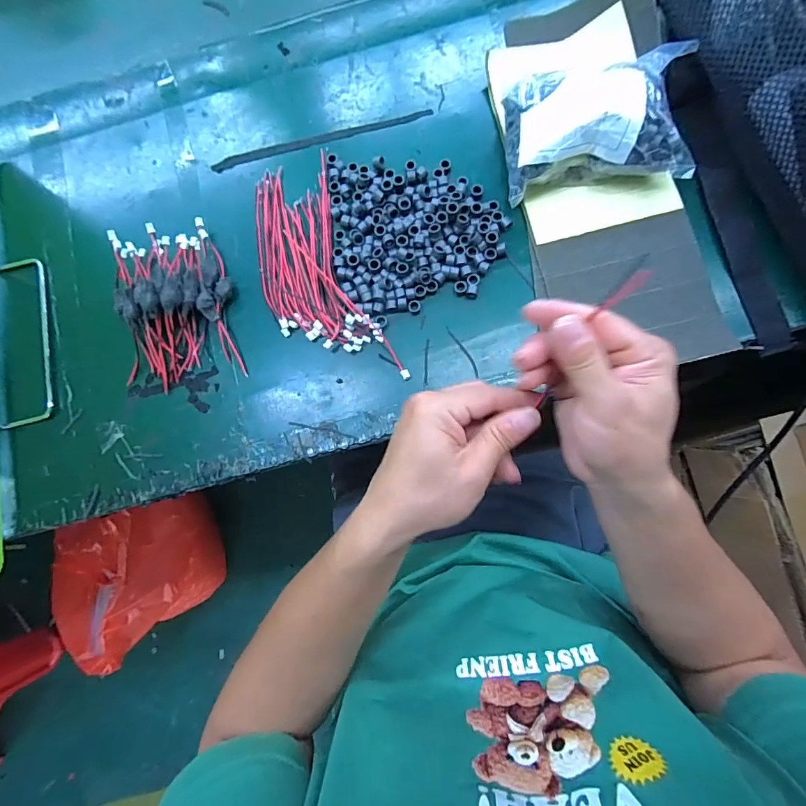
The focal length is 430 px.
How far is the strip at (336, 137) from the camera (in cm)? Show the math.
Opposite edges: (211, 168), (433, 110)
Actual size ≈ 20.9 cm
Size in pixels = √((433 − 211)² + (168 − 110)²) = 229 px
Depth = focal length × actual size ÷ size in pixels = 430 × 20.9 ÷ 229 = 39.2 cm
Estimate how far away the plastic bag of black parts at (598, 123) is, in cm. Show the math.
Opposite edges: (511, 207), (696, 45)
Actual size ≈ 19.4 cm
Size in pixels = √((696 − 511)² + (207 − 45)²) = 246 px
Depth = focal length × actual size ÷ size in pixels = 430 × 19.4 ÷ 246 = 33.9 cm
